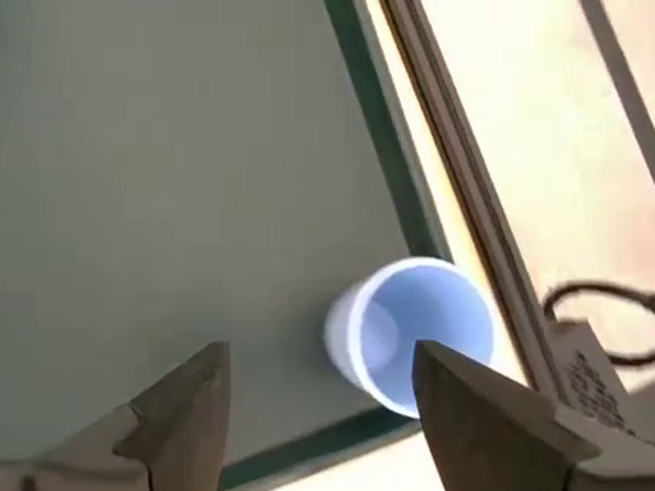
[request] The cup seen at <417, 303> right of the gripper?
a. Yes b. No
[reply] a
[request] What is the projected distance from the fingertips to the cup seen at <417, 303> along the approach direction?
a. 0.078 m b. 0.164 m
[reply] b
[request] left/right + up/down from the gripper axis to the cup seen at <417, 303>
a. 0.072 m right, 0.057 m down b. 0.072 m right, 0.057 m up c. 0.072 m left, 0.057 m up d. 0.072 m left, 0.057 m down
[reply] a
